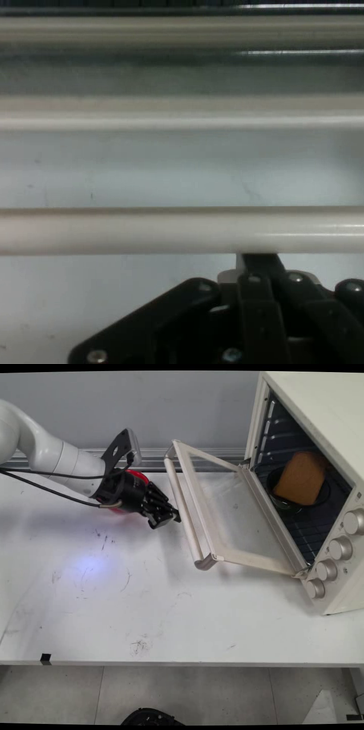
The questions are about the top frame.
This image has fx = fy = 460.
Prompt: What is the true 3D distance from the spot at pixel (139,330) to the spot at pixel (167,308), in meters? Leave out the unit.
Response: 0.012

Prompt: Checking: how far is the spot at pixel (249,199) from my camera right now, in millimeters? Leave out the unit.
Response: 326

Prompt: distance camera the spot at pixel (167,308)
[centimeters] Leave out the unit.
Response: 11.9

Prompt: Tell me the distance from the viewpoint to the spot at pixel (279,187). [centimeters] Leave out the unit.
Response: 32.9

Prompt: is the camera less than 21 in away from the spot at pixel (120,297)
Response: yes

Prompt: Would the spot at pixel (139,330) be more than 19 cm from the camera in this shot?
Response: no

